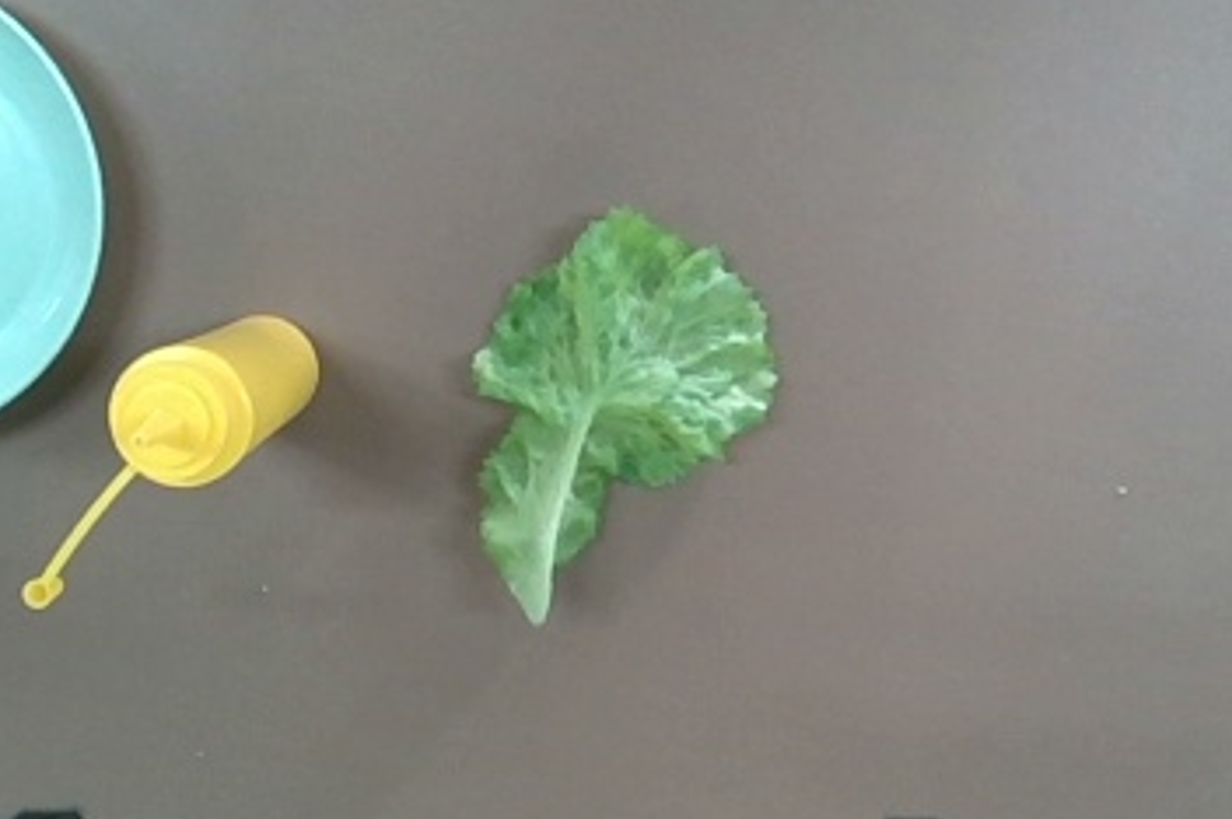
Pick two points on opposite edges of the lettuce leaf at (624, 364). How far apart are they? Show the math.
True size ≈ 14.4 cm
Edges: (479, 499), (729, 269)
Size in pixels = √((729 - 479)² + (499 - 269)²) = 340 px
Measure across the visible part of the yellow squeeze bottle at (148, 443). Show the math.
True size ≈ 3.8 cm
Edges: (112, 394), (180, 488)
Size in pixels = √((180 - 112)² + (488 - 394)²) = 116 px
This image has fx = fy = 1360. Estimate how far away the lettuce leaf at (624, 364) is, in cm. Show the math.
Distance = focal length · true size / size in pixels = 1360 · 14.4 / 340 = 57.6 cm
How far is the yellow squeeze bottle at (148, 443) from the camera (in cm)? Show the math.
Distance = focal length · true size / size in pixels = 1360 · 3.8 / 116 = 44.6 cm
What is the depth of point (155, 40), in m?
0.574
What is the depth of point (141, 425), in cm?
43.9
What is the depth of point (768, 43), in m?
0.573
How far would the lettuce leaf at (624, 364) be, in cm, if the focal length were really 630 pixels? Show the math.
Distance = focal length · true size / size in pixels = 630 · 14.4 / 340 = 26.7 cm
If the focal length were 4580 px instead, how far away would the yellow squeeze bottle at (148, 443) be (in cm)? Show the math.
Distance = focal length · true size / size in pixels = 4580 · 3.8 / 116 = 150.0 cm
